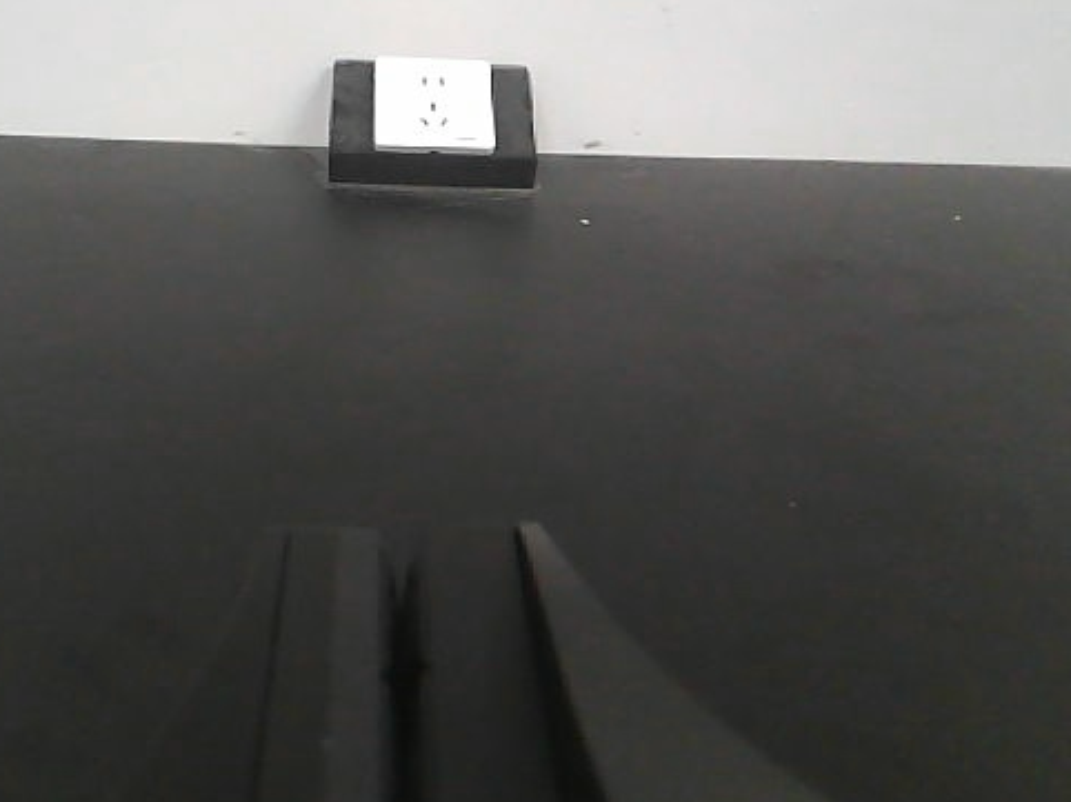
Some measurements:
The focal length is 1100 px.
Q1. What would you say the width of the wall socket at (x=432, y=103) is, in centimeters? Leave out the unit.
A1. 8.6

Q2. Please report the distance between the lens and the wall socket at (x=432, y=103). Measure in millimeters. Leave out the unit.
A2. 799

